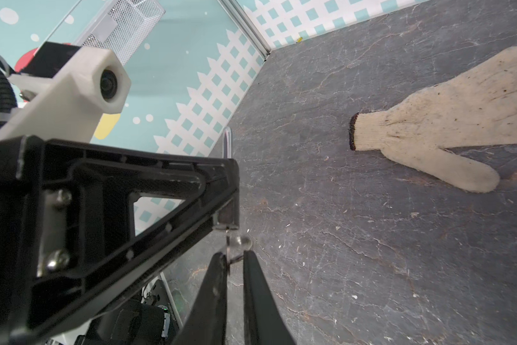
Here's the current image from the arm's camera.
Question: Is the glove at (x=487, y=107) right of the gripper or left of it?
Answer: Right

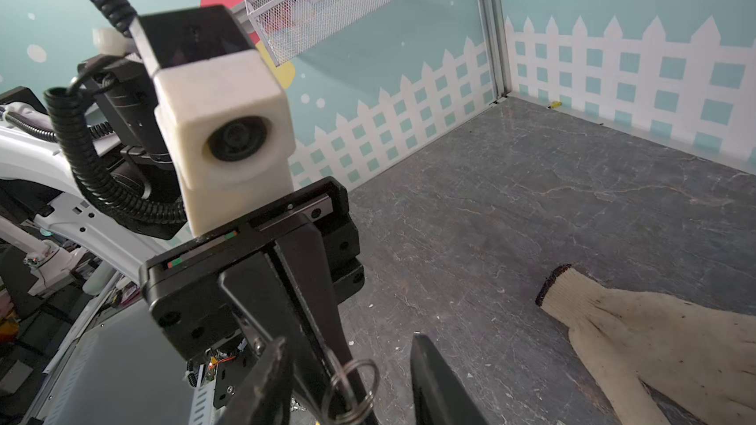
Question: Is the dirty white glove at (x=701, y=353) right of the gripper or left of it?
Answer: Right

